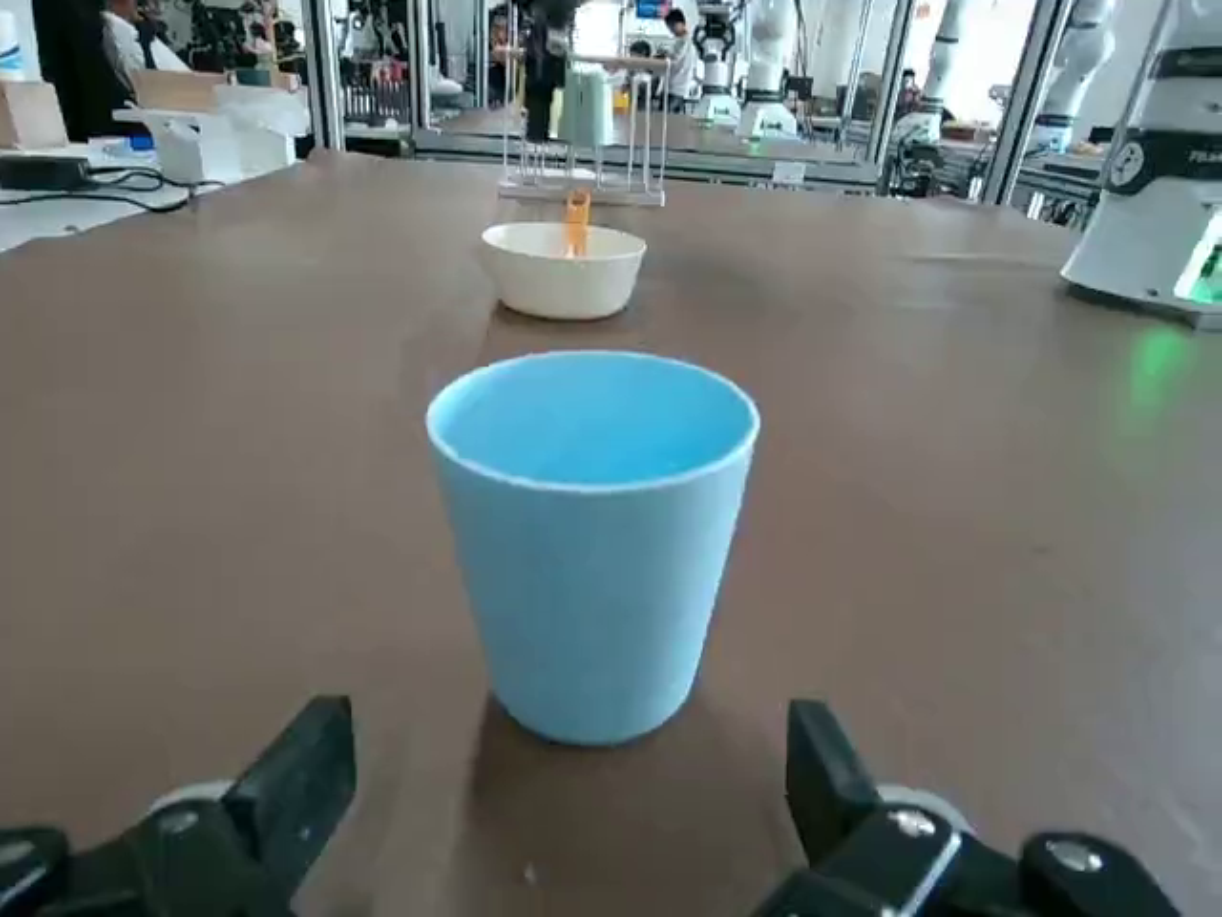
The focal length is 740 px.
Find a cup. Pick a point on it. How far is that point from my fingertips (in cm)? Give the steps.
Where the fingertips would meet: pixel (575, 709), depth ≈ 15.6 cm
Cup: pixel (594, 535), depth ≈ 14.6 cm
Ahead = object depth − fingertip depth = 14.6 − 15.6 = -1.0 cm
Right of the fingertips ≈ 0.4 cm
Down from the fingertips ≈ -3.8 cm
Total distance = √(ahead² + right² + down²) = √((-1.0)² + 0.4² + (-3.8)²) = 3.9 cm
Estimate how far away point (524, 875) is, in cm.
16.0
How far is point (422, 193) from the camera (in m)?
0.98
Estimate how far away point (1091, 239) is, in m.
0.70
